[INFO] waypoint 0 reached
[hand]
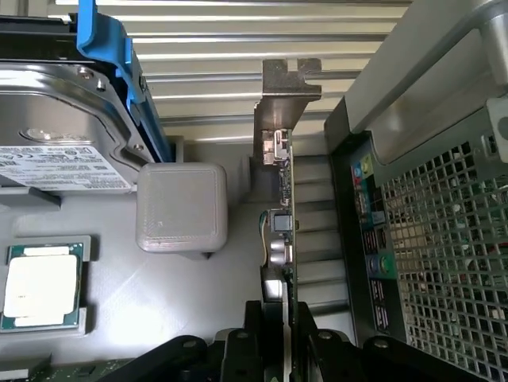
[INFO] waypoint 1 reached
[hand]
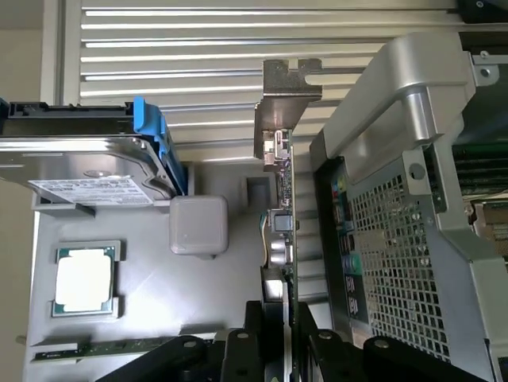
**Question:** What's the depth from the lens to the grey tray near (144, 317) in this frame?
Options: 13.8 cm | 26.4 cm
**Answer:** 26.4 cm

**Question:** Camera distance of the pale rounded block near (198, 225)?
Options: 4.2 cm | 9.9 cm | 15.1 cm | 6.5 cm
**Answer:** 15.1 cm

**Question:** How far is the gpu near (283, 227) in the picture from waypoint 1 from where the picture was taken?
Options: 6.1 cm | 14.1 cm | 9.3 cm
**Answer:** 14.1 cm

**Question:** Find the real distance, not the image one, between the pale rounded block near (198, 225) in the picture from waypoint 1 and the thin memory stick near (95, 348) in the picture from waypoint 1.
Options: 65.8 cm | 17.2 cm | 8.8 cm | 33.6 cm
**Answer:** 17.2 cm

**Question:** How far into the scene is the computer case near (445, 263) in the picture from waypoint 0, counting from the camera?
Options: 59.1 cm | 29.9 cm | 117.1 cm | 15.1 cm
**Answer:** 15.1 cm

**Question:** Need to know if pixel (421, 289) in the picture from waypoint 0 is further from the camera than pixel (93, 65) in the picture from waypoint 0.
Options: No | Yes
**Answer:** Yes

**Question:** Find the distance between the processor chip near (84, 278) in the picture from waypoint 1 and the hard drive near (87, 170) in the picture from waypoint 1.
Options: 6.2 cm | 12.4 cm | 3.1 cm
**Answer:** 12.4 cm

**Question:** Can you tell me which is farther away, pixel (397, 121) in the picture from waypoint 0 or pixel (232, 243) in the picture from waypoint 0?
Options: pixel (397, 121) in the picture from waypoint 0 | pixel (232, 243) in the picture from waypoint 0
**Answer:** pixel (232, 243) in the picture from waypoint 0

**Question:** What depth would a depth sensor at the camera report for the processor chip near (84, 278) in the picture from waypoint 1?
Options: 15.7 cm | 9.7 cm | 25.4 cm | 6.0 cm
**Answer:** 25.4 cm

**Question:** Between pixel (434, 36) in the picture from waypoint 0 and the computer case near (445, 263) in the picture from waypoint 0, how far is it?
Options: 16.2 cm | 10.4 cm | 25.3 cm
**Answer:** 10.4 cm

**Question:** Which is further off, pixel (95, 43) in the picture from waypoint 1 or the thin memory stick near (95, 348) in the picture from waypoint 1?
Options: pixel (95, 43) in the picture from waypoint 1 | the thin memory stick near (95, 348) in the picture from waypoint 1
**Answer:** pixel (95, 43) in the picture from waypoint 1

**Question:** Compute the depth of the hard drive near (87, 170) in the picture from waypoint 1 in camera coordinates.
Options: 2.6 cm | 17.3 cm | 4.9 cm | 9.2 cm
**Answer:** 17.3 cm

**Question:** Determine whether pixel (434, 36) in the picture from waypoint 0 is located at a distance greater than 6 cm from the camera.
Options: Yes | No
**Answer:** Yes

